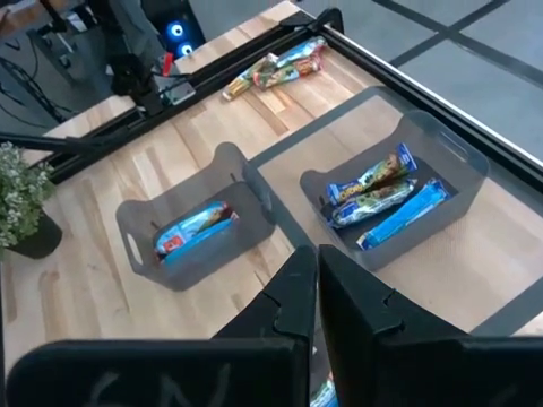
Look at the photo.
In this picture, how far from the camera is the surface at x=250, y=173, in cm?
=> I'd say 59.7cm.
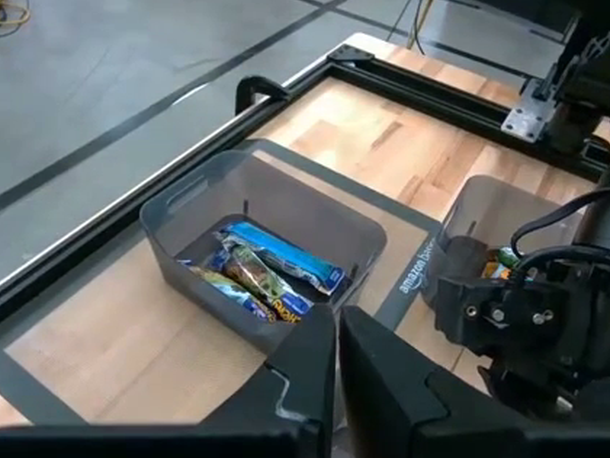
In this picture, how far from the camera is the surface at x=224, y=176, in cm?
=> I'd say 49.6cm.
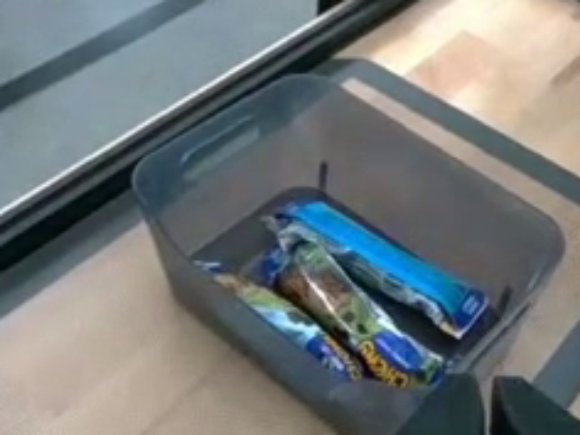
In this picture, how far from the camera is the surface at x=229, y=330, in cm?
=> I'd say 43.5cm.
